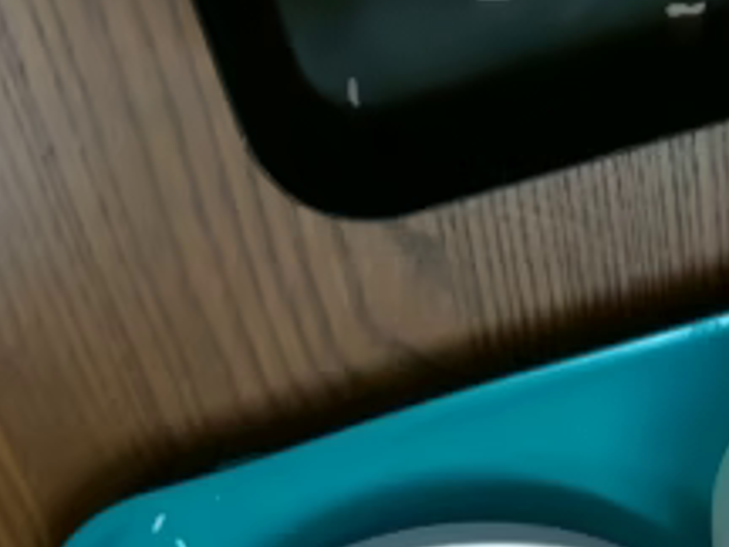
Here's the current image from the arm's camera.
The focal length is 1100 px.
What's the depth of the point at 541,504 in this frame?
A) 2890 mm
B) 296 mm
C) 1353 mm
D) 633 mm
B) 296 mm
i need the depth for the point at 150,5
A) 236 mm
B) 121 mm
C) 462 mm
D) 903 mm
A) 236 mm
Q: distance between the point at 565,504 and the point at 541,504?
6 mm
100 mm: is the point at 582,234 farther than that from the camera?
A) Yes
B) No
A) Yes
Is it the point at 518,177 or the point at 8,467 that's closer to the camera?
A) the point at 518,177
B) the point at 8,467
A) the point at 518,177
